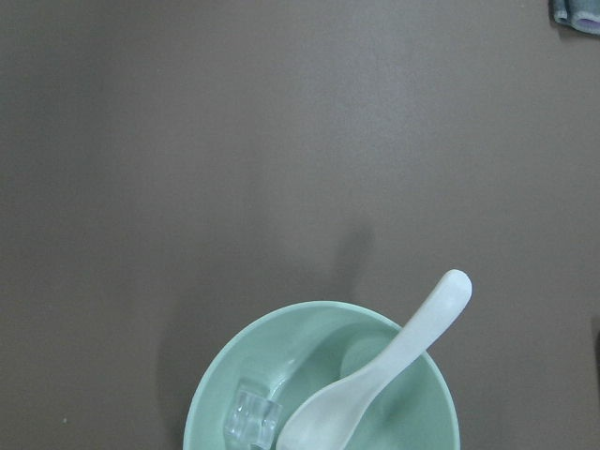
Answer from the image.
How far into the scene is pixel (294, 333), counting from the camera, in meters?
roughly 0.249 meters

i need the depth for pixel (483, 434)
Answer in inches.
roughly 10.9 inches

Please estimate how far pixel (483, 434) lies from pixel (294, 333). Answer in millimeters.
roughly 141 millimeters

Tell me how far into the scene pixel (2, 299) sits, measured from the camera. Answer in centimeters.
roughly 26.0 centimeters

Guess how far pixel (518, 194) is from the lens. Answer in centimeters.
roughly 31.6 centimeters

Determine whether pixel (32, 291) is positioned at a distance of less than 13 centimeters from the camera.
nope

